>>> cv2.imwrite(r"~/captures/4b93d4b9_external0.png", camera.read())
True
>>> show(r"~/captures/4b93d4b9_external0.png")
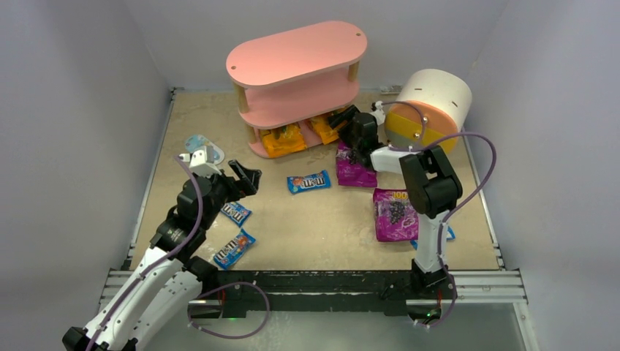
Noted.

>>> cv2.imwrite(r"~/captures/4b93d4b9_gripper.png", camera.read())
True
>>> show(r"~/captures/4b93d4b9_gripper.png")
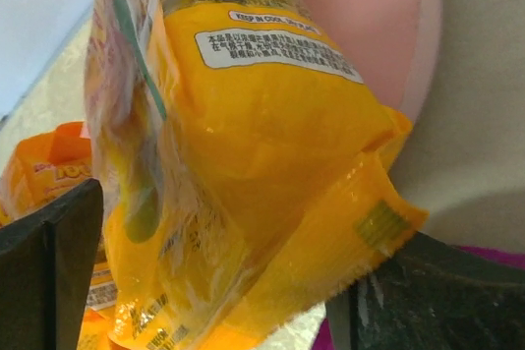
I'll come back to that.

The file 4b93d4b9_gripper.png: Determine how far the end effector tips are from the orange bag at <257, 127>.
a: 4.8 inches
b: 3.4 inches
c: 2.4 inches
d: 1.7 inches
c: 2.4 inches
